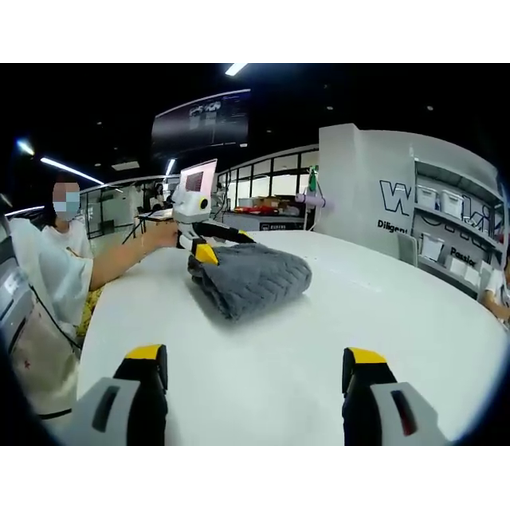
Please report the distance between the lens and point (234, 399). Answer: About 12.4 cm
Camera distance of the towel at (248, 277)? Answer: About 24.6 cm
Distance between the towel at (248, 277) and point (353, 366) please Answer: About 19.1 cm
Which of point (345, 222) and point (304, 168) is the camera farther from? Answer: Point (304, 168)
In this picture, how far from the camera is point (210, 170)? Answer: About 64.8 cm
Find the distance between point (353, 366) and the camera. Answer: About 7.4 cm
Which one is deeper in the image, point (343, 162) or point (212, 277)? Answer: Point (343, 162)
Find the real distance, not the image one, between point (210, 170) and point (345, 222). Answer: About 237.1 cm
